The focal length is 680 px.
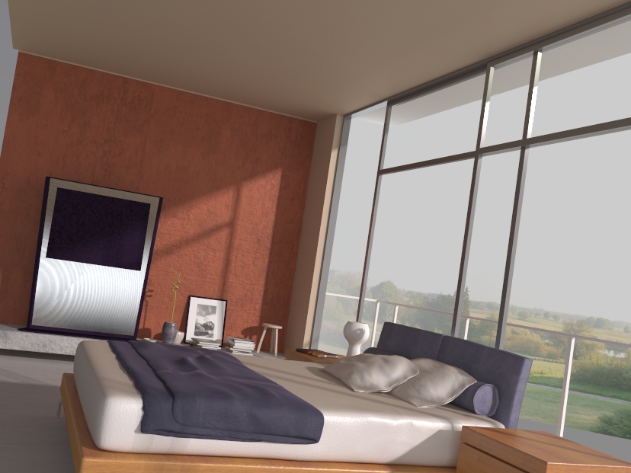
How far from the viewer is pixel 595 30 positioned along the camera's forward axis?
4495 mm

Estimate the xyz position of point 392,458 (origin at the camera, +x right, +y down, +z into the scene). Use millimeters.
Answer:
(395, 1149, 3500)

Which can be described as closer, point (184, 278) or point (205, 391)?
point (205, 391)

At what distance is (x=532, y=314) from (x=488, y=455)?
68.5ft

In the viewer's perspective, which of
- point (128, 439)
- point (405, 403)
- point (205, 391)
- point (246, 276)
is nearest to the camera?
point (128, 439)

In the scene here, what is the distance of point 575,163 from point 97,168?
1950cm

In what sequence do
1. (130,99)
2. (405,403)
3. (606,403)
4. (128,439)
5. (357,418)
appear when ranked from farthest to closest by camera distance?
(606,403)
(130,99)
(405,403)
(357,418)
(128,439)

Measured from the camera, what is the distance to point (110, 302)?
6986 mm

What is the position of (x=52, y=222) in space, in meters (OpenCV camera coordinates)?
(-2.69, -0.14, 6.81)

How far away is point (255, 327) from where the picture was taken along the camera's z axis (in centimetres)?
810

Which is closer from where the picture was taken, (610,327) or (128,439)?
(128,439)

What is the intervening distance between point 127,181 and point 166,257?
3.16 ft

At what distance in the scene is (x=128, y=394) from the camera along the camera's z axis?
3.05 metres

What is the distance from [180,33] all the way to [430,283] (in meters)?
19.4

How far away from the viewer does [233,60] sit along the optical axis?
6427 millimetres

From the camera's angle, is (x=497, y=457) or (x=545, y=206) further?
(x=545, y=206)

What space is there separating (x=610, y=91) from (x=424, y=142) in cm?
636

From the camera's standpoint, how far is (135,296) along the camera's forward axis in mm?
7095

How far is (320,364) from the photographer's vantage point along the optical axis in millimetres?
5192

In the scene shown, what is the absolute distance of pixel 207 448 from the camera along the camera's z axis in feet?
10.2

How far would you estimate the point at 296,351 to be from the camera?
5.89 metres

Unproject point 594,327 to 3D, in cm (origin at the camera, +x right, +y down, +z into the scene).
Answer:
(917, 301, 2254)

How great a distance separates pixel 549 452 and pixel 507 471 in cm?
21
